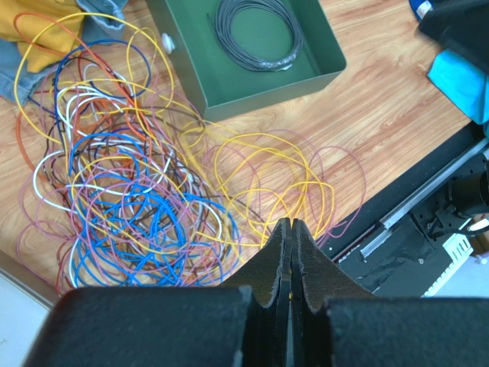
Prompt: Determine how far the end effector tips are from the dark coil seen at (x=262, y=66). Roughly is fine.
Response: 33cm.

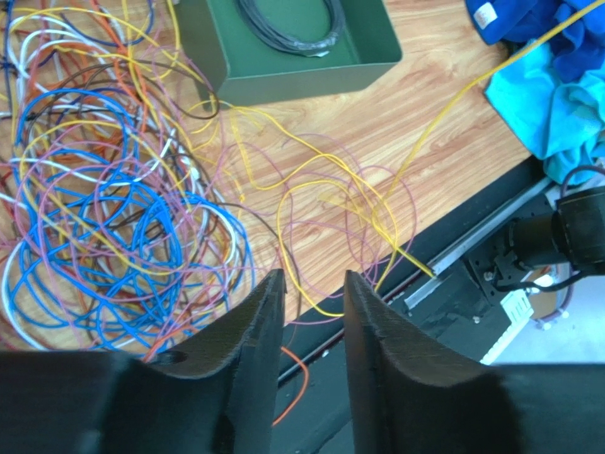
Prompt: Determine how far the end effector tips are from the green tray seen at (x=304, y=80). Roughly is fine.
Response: 26cm.

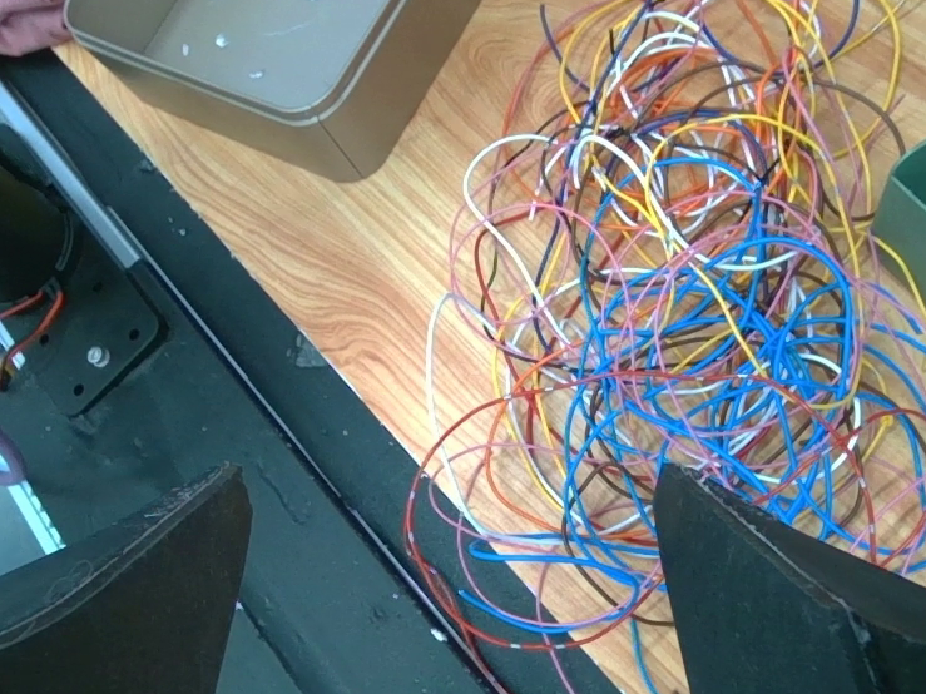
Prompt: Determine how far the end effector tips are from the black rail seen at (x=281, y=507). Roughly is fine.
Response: 24cm.

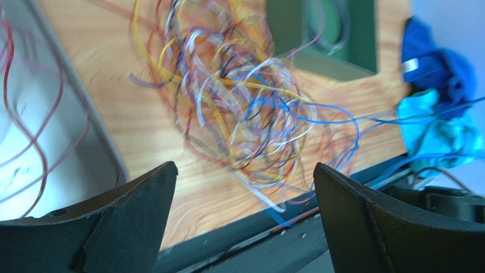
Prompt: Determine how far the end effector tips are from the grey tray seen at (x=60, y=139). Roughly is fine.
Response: 16cm.

